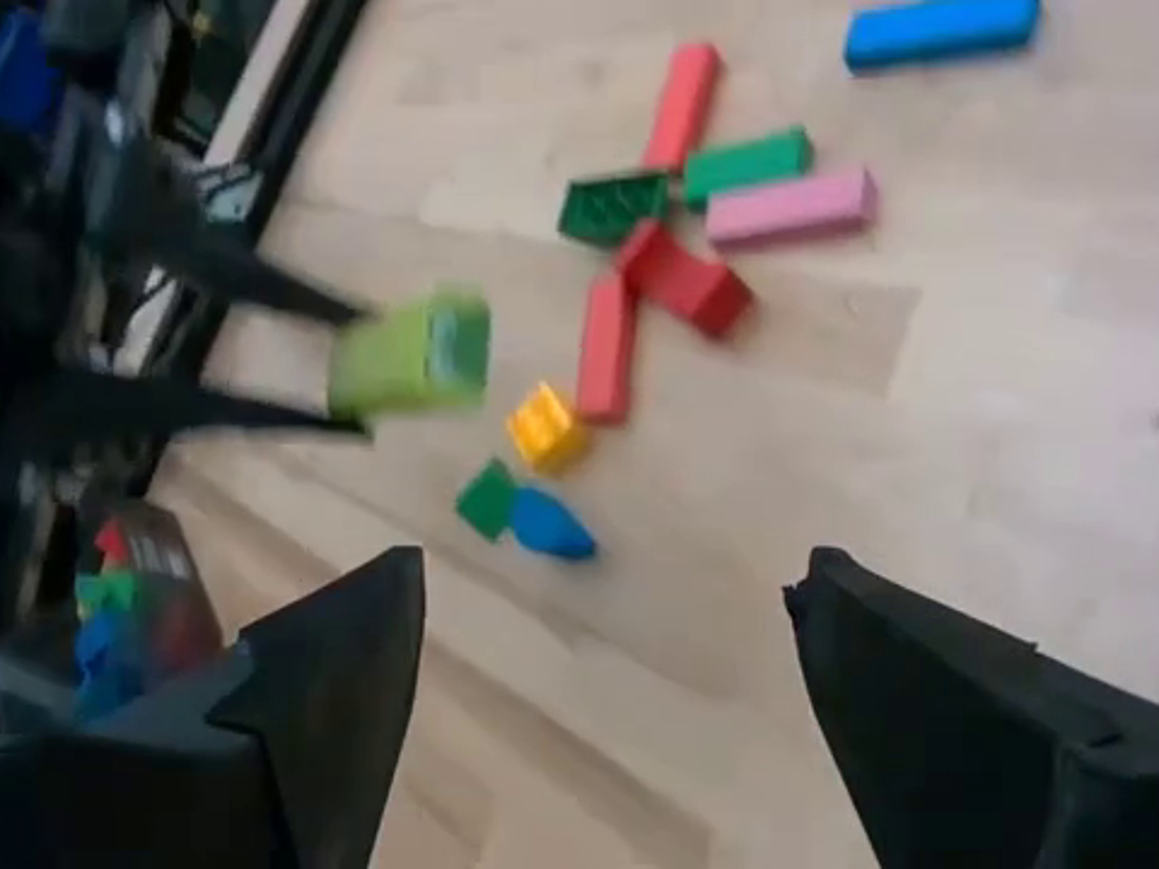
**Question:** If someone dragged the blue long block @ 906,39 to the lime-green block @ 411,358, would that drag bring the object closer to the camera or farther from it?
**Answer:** Closer

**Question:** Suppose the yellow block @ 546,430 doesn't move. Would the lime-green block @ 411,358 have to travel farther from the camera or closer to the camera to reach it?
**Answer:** Farther

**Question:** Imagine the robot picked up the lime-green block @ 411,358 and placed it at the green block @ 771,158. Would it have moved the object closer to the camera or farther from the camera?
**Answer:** Farther

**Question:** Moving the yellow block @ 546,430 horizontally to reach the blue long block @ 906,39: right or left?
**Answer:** Right

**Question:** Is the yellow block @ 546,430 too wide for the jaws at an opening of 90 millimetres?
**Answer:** No

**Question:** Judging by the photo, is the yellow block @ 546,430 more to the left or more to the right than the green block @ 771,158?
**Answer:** Left

